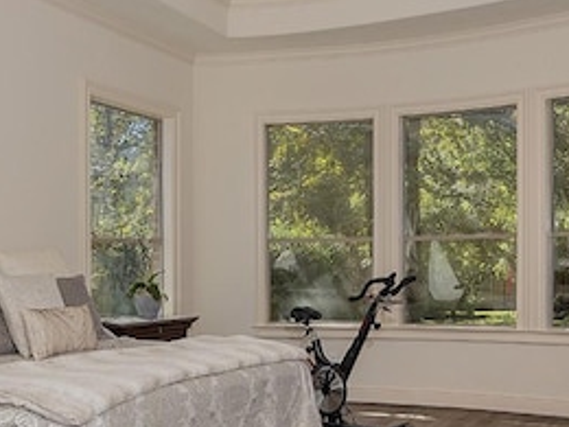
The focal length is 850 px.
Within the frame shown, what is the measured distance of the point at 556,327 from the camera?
6.35 meters

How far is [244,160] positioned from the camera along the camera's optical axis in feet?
23.3

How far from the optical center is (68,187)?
17.9 ft

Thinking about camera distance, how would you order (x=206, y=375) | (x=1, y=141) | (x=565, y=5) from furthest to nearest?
(x=565, y=5) > (x=1, y=141) > (x=206, y=375)

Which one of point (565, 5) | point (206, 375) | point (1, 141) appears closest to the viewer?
point (206, 375)

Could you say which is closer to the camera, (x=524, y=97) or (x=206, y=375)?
(x=206, y=375)

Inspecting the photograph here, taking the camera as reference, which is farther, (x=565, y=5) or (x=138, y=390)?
(x=565, y=5)

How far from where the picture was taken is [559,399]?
624 centimetres

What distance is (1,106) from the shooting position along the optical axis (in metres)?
4.89

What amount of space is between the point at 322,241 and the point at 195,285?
1120 mm

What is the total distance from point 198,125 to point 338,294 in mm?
1825

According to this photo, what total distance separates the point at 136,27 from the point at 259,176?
165 cm

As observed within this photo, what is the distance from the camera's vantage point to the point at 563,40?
20.9 ft

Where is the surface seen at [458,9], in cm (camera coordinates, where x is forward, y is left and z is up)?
(603, -114, 135)

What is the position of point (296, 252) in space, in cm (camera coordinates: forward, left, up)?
(710, -9, -33)

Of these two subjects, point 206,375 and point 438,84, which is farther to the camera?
point 438,84

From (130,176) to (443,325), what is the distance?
263 centimetres

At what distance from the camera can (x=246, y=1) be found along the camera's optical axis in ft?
21.3

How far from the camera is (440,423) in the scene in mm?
5932

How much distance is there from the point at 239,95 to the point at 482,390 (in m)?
3.02

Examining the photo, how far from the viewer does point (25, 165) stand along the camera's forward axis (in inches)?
199

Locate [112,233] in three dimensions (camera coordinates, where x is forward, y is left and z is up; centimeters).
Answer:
(608, 125, -14)

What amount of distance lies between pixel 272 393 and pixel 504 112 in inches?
141
